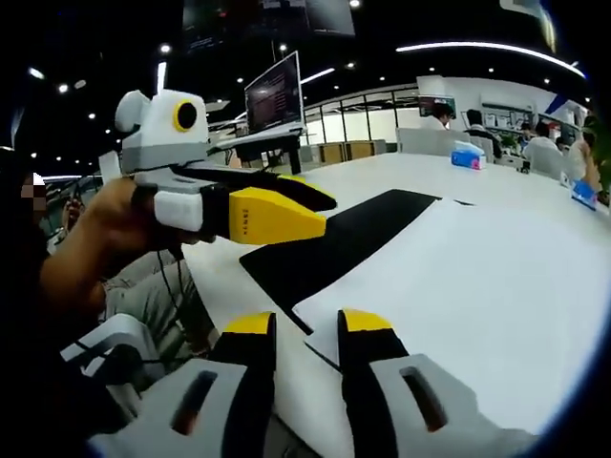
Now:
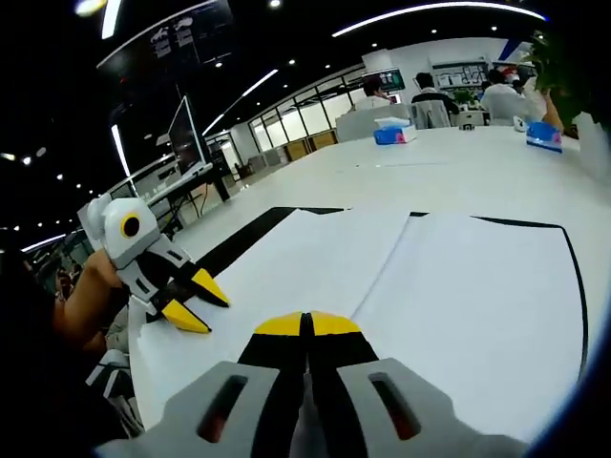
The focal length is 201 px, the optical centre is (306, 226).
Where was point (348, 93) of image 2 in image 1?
[395, 109]
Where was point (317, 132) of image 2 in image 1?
[356, 140]
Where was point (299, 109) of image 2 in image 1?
[343, 113]
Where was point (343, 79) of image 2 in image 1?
[393, 95]
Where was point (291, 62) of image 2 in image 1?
[350, 65]
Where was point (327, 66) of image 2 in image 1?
[382, 78]
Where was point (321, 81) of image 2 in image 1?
[371, 91]
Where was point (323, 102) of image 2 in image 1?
[368, 112]
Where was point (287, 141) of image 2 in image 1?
[324, 142]
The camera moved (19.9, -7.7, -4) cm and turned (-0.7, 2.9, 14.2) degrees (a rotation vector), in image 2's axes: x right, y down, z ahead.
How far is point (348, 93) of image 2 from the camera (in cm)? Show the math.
Same point in image 1: (395, 109)
Lens distortion: too large to triangulate
Estimated depth: about 462.5 cm
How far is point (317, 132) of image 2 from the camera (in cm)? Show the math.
Same point in image 1: (356, 140)
Lens distortion: too large to triangulate
Estimated depth: about 540.7 cm
